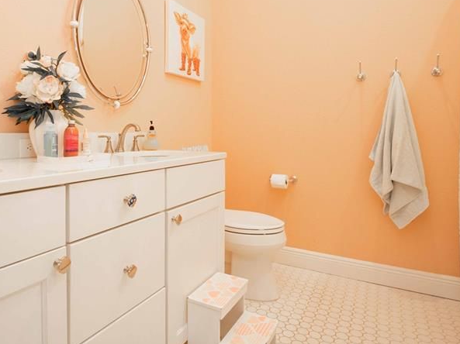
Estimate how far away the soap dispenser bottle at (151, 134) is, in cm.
180.3
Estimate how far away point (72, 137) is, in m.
1.16
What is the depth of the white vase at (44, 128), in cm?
117.5
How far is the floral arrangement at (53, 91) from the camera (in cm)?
119.6
